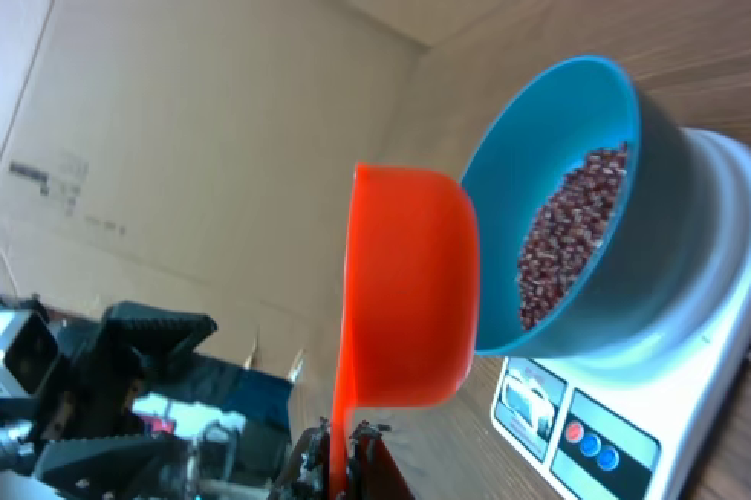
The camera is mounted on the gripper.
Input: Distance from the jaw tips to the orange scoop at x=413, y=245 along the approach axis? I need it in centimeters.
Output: 2.4 cm
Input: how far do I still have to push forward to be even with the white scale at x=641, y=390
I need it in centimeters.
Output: 13.4 cm
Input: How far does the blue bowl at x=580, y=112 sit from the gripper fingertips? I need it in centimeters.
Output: 27.5 cm
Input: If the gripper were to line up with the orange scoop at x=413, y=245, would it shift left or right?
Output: right
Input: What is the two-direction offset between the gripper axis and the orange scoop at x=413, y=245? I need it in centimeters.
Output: 1.2 cm to the right / 3.3 cm up
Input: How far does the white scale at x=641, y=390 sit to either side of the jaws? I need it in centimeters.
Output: 14.7 cm to the right
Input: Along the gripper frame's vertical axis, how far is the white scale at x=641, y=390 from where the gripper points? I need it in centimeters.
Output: 8.9 cm down
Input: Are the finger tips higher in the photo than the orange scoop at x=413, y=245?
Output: no
